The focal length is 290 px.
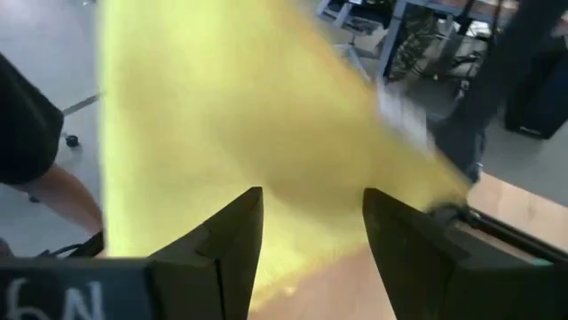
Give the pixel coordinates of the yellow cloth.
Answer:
(258, 125)

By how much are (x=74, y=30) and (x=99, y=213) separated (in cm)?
227.1

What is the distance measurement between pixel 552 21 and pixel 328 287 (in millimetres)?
391

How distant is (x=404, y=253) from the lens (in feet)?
0.244

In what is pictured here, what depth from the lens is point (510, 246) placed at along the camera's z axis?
0.434 metres

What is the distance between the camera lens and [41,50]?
2198mm

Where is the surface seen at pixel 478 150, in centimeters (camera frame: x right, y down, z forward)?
(25.5, -1.1, 36.7)

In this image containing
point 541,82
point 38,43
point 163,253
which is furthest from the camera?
point 38,43

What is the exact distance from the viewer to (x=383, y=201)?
0.095 meters

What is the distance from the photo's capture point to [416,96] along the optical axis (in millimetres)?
1790

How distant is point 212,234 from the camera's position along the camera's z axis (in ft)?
0.238

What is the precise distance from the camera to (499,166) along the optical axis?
1.592 m

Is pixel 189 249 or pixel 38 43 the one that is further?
pixel 38 43

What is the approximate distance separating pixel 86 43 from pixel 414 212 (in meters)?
2.917

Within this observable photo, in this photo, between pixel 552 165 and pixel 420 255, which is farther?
pixel 552 165

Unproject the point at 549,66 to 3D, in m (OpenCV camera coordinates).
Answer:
(1.467, -0.508, 1.550)

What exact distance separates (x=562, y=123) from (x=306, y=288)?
208.3cm

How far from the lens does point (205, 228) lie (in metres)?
0.076
